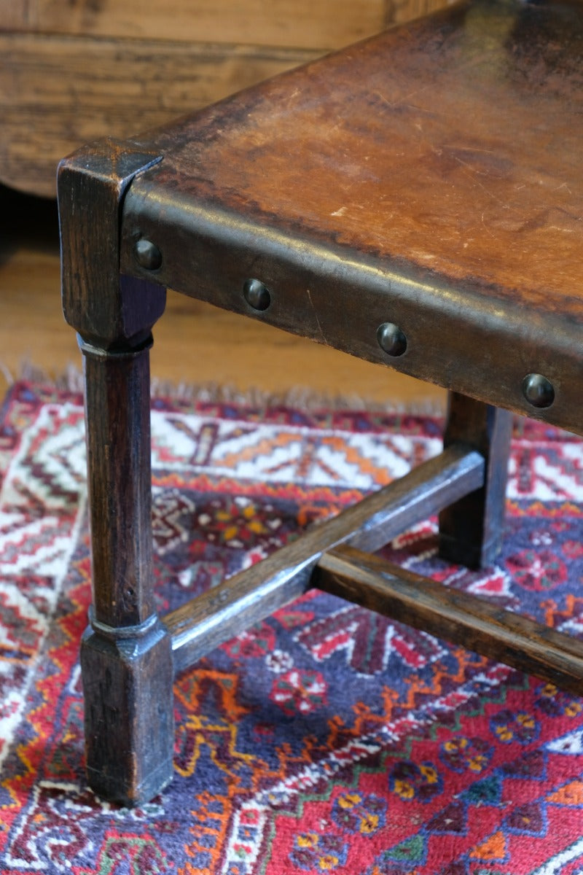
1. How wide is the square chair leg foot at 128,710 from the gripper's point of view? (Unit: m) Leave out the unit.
0.06
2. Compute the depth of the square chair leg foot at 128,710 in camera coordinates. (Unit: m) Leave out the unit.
1.27
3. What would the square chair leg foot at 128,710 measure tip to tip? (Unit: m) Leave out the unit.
0.11
